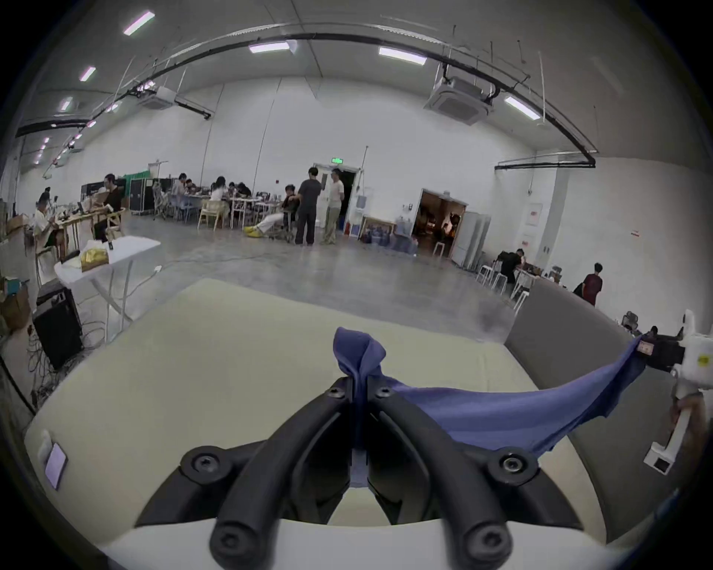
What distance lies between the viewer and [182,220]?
431.4cm

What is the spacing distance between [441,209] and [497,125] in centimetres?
393.0

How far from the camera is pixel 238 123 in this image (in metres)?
5.215

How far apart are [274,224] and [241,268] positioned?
1941 mm

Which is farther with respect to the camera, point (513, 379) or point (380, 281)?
point (380, 281)

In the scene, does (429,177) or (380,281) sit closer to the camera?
(380,281)

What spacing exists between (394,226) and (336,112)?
4.248m

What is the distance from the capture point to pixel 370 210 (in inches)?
251.07

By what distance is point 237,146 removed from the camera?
554.5 cm

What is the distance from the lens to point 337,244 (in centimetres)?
513.3

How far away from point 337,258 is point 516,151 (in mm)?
7656

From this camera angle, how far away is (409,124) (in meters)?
5.301

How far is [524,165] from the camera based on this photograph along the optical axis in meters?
4.185

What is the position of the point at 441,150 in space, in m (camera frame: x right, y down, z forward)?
(2.723, -4.335, 5.558)

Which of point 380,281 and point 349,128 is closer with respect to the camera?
point 380,281

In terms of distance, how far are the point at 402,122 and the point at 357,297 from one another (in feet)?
20.091

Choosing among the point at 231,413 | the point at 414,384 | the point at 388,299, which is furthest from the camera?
the point at 388,299

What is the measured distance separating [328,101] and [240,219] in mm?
4745

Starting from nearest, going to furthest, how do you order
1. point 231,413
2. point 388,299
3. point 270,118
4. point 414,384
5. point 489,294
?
point 231,413 < point 414,384 < point 388,299 < point 489,294 < point 270,118

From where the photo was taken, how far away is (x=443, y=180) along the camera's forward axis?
5.912 meters

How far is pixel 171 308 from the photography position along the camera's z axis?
758 mm

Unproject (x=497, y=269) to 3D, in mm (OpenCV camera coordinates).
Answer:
(3712, -431, 4796)

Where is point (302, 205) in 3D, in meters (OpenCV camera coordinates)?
(-1.058, -1.568, 3.861)
